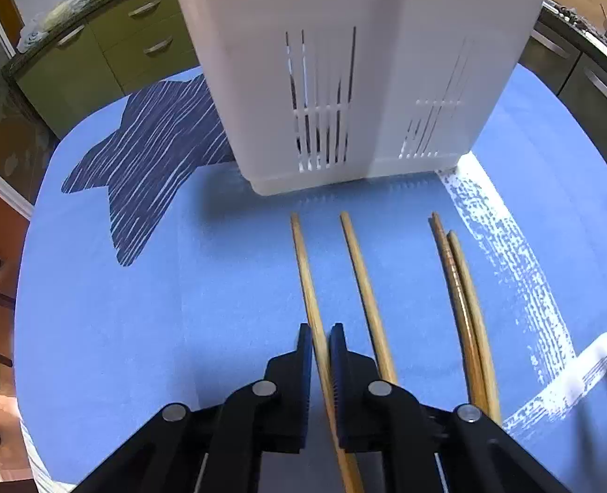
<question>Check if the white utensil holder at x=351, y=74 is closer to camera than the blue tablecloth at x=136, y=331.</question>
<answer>yes</answer>
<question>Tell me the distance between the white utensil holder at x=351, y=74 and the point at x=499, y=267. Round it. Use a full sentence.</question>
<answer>distance from the white utensil holder at x=351, y=74 to the point at x=499, y=267 is roughly 5 inches</answer>
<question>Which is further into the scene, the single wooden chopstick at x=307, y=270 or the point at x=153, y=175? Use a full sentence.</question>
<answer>When the single wooden chopstick at x=307, y=270 and the point at x=153, y=175 are compared by camera distance, the farther is the point at x=153, y=175.</answer>
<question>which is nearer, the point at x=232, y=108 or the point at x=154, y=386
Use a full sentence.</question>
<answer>Out of the point at x=232, y=108 and the point at x=154, y=386, closest to the camera is the point at x=232, y=108.</answer>
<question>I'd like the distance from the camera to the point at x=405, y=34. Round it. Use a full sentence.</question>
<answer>The depth of the point at x=405, y=34 is 3 inches.</answer>
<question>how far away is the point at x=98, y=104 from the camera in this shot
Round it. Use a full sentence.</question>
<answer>The z-distance from the camera to the point at x=98, y=104 is 39 inches.</answer>
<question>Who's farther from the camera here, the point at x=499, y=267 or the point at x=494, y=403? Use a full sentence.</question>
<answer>From the camera's viewpoint, the farther of the point at x=499, y=267 and the point at x=494, y=403 is the point at x=499, y=267.</answer>
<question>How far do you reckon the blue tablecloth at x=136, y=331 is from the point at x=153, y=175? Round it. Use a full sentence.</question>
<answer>In the real scene, the blue tablecloth at x=136, y=331 and the point at x=153, y=175 are separated by 4 inches, point to point.</answer>
